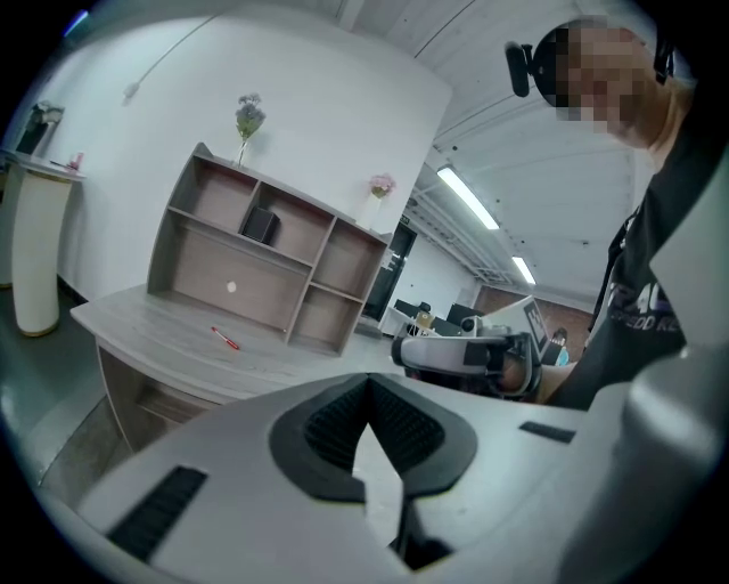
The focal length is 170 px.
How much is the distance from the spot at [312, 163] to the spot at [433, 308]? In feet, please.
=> From the spot at [312, 163] to the spot at [433, 308] it is 14 ft.
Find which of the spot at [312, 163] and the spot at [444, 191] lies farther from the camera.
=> From the camera's viewpoint, the farther of the spot at [312, 163] and the spot at [444, 191] is the spot at [444, 191].
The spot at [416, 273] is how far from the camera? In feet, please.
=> In camera coordinates, the spot at [416, 273] has a depth of 13 ft.
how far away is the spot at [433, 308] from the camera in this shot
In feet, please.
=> The spot at [433, 308] sits 14 ft from the camera.
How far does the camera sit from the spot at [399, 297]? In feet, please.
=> The distance from the camera to the spot at [399, 297] is 13 ft.
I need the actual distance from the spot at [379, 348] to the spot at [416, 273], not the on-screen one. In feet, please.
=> distance from the spot at [379, 348] to the spot at [416, 273] is roughly 6 ft
